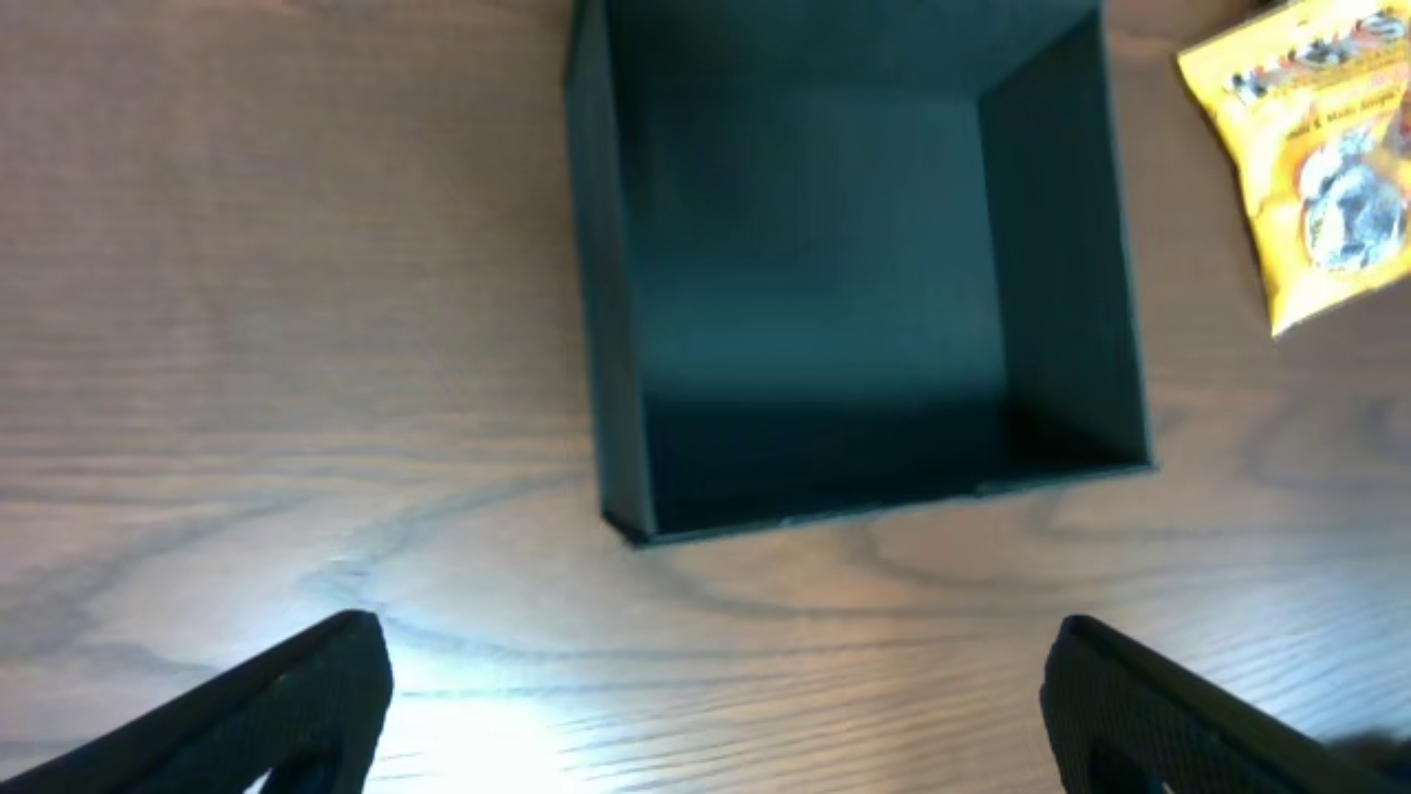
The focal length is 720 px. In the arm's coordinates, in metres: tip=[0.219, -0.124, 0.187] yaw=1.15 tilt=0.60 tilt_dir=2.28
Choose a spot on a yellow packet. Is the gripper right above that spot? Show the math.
Yellow packet: at (1295, 78)
Spot straight below the gripper: (569, 520)
Offset right in the picture ≈ 0.352 m
Offset up in the picture ≈ 0.218 m
Picture right, in the arm's axes = (cos(yaw), sin(yaw)) = (cos(1.15), sin(1.15)) = (0.408, 0.913)
Picture up, in the arm's axes = (-sin(yaw), cos(yaw)) = (-0.913, 0.408)
Move = offset right × picture right + offset up × picture up = 0.352 × (0.408, 0.913) + 0.218 × (-0.913, 0.408) = (-0.055, 0.410) m
Goal = tip + move = (0.219, -0.124) + (-0.055, 0.410) = (0.164, 0.286) m
Length of the move = √((-0.055)² + 0.410²) = 0.414 m
Lined up (within 0.02 m)? 0.414 ≥ 0.02, so no
